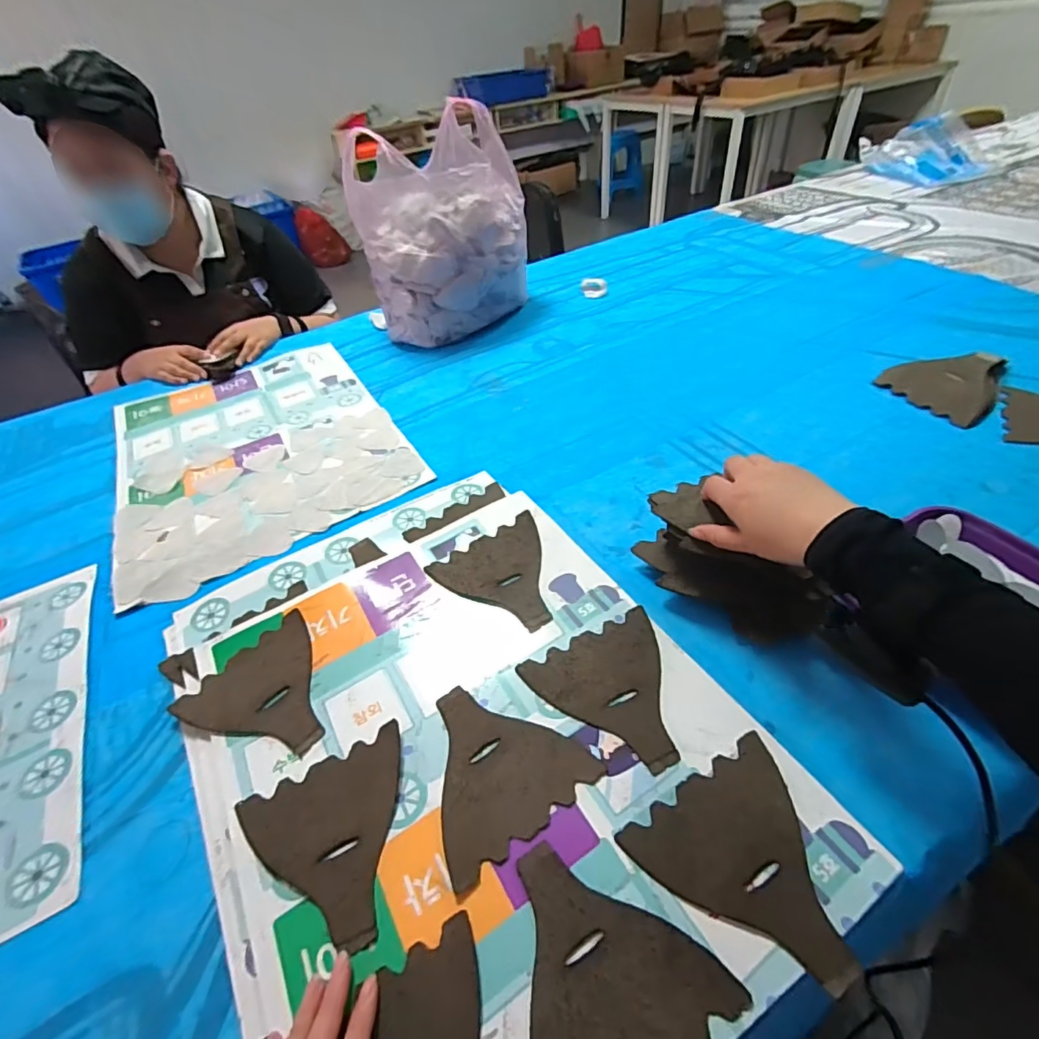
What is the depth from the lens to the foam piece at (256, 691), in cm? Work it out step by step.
Edge pixels: (173, 716), (303, 616)
Actual size across the line of sight: about 14.9 cm
Size in pixels = sqrt((303 - 173)^2 + (716 - 616)^2) = 164 px
Focal length: about 520 px
Depth = focal length * actual size / size in pixels = 520 * 14.9 / 164 = 47.2 cm
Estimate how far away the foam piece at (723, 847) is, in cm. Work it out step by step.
Edge pixels: (680, 783), (842, 993)
Actual size across the line of sight: about 17.7 cm
Size in pixels = sqrt((842 - 680)^2 + (993 - 783)^2) = 265 px
Depth = focal length * actual size / size in pixels = 520 * 17.7 / 265 = 34.7 cm
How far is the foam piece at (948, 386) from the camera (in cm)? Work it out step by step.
Edge pixels: (873, 382), (1000, 382)
Actual size across the line of sight: about 17.1 cm
Size in pixels = 1000 - 873 = 127 px
Depth = focal length * actual size / size in pixels = 520 * 17.1 / 127 = 70.0 cm
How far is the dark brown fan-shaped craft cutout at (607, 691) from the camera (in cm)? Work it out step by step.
Edge pixels: (582, 633), (655, 776)
Actual size across the line of sight: about 13.8 cm
Size in pixels = sqrt((655 - 582)^2 + (776 - 633)^2) = 161 px
Depth = focal length * actual size / size in pixels = 520 * 13.8 / 161 = 44.6 cm
